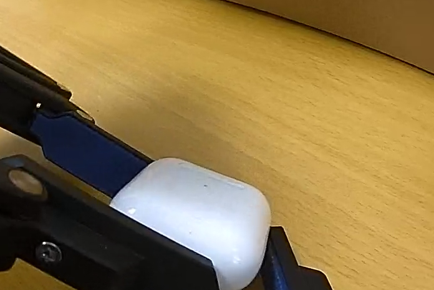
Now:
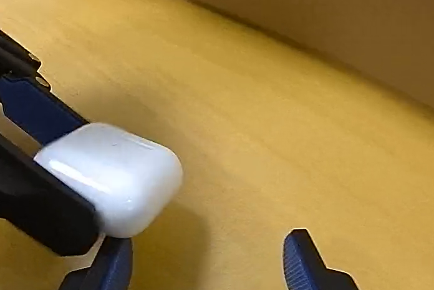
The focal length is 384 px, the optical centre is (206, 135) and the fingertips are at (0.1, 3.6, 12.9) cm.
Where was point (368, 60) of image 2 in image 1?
[408, 43]
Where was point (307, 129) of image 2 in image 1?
[357, 122]
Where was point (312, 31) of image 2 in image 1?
[340, 18]
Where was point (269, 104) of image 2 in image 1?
[313, 99]
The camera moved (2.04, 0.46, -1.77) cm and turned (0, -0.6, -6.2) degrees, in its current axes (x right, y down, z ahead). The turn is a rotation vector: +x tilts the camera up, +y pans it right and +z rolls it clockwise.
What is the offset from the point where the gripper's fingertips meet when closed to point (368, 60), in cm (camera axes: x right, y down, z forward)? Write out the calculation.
Same point in image 1: (408, 43)
Lens distortion: too large to triangulate
Depth by eye ~ 17.8 cm
Right of the camera ~ 8.2 cm
Down from the camera ~ -3.8 cm
From the fingertips = (right, down, depth) - fingertips = (8.2, -3.8, 17.8) - (0.1, 3.6, 12.9) = (8.1, -7.4, 4.9) cm
If I closed now, would that point be between the fingertips? no
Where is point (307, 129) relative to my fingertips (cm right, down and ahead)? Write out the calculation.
Same point in image 1: (357, 122)
Lens distortion: too large to triangulate
Depth by eye ~ 17.6 cm
Right of the camera = (x - centre x) * depth / focal length = (307 - 206) * 17.6 / 384 = 4.6 cm
Down from the camera = (y - centre y) * depth / focal length = (129 - 135) * 17.6 / 384 = -0.3 cm
From the fingertips = (right, down, depth) - fingertips = (4.6, -0.3, 17.6) - (0.1, 3.6, 12.9) = (4.5, -3.9, 4.7) cm
If I closed now, would that point be between the fingertips? no
